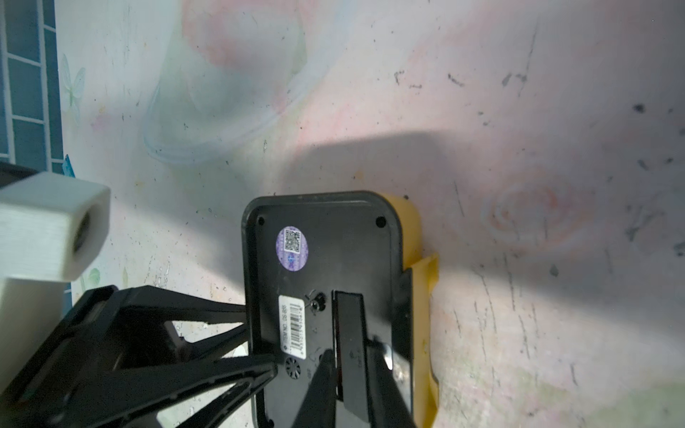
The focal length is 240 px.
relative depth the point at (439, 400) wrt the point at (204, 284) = -11 centimeters
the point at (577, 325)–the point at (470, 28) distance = 14 centimeters
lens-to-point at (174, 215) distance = 26 centimeters
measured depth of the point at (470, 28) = 12 centimeters
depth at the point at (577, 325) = 11 centimeters
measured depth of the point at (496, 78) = 12 centimeters
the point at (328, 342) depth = 13 centimeters
